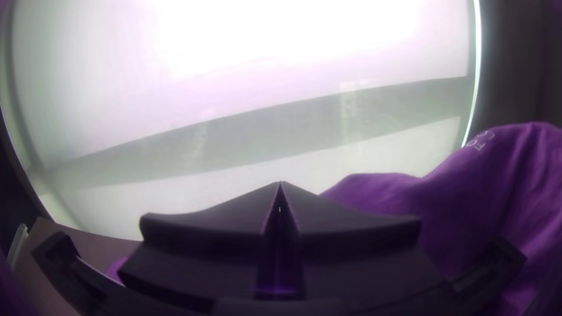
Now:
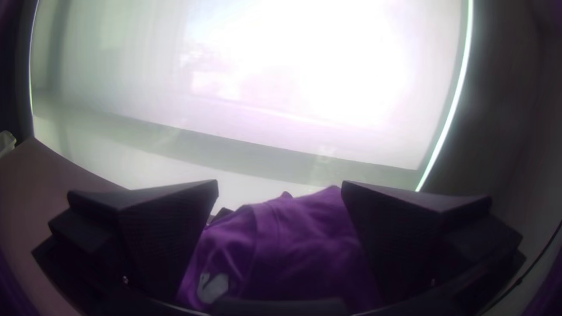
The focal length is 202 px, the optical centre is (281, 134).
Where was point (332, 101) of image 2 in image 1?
[312, 1]
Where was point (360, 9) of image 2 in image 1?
out of view
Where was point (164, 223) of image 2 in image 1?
on the gripper
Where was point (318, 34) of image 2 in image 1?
out of view
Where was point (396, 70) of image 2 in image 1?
out of view
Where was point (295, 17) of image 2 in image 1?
out of view
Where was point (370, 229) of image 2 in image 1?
on the gripper
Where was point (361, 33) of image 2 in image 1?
out of view
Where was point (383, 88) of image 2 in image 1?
out of view
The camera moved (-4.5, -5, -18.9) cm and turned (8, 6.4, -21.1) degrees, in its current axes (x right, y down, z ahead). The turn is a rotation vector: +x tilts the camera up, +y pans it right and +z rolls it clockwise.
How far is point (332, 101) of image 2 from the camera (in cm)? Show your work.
In image 1: (312, 1)
Lens distortion: too large to triangulate
Depth ~ 44.5 cm
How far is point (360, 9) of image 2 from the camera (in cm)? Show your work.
In image 1: out of view, so can't triangulate
Depth ~ 36.3 cm
